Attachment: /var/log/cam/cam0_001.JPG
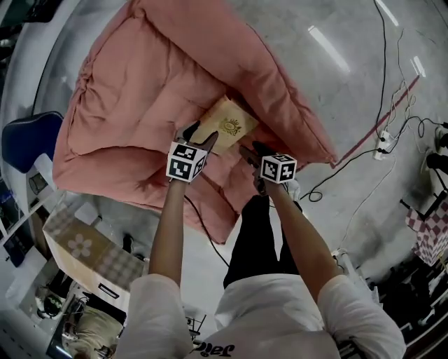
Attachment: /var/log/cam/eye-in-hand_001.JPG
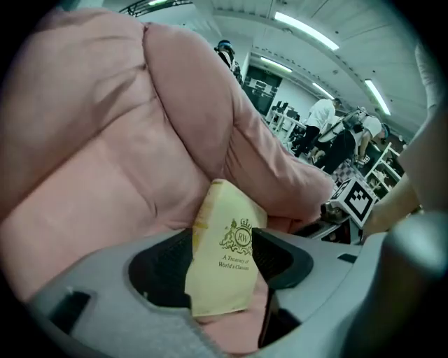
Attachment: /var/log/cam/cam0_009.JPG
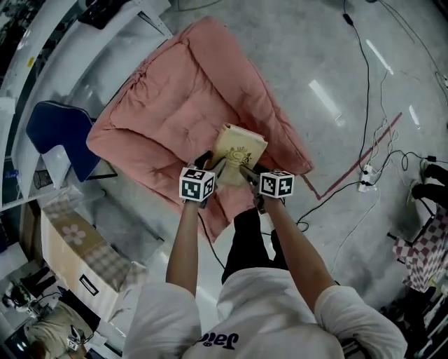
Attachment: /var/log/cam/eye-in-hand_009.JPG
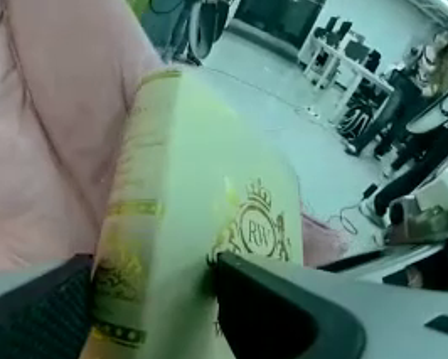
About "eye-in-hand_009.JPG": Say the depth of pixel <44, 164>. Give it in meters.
0.28
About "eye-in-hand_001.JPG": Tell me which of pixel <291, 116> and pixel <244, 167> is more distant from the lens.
pixel <291, 116>
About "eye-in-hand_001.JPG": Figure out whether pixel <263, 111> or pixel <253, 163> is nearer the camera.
pixel <253, 163>
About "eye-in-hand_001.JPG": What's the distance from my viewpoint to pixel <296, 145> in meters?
2.57
